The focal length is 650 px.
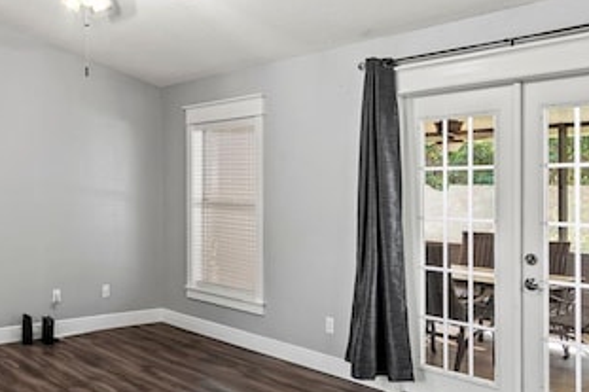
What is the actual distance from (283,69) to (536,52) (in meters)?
2.07

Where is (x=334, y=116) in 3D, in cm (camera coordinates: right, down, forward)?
(28, -60, 502)

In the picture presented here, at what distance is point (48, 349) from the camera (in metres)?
5.40

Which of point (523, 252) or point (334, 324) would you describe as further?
point (334, 324)

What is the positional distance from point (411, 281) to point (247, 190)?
1.83 meters

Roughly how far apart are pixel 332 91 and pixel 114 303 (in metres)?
3.11

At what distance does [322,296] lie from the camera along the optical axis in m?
5.15

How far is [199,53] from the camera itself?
18.1ft

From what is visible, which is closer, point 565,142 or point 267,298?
point 565,142

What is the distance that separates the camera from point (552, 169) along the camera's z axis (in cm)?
402

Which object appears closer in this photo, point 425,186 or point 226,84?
point 425,186

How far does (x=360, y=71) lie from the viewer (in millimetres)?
4820

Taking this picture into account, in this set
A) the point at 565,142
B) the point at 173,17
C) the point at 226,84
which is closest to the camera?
the point at 565,142

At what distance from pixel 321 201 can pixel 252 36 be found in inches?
54.2

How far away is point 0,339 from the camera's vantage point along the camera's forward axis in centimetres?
549

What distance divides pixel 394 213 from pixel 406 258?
35 cm

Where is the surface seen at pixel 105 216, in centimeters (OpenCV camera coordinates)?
(-189, 21, 625)

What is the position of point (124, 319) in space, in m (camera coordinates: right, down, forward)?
(-1.73, 1.26, 6.40)

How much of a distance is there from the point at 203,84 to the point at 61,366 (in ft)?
9.58

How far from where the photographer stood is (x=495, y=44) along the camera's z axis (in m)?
4.08

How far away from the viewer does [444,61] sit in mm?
4367

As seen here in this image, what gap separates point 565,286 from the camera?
3994mm

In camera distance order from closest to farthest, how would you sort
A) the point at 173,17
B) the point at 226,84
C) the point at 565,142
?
the point at 565,142 → the point at 173,17 → the point at 226,84
